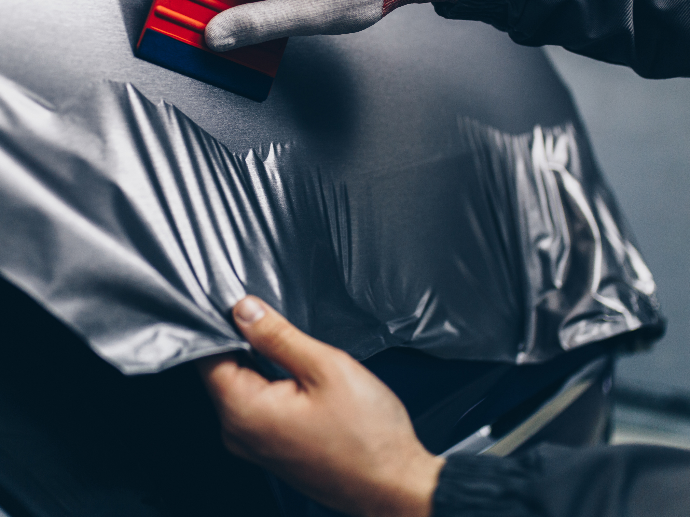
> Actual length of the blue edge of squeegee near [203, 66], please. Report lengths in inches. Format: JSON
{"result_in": 3.6}
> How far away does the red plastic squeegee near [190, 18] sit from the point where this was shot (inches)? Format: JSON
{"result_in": 19.5}
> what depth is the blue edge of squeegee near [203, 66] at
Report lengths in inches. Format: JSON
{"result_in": 19.8}
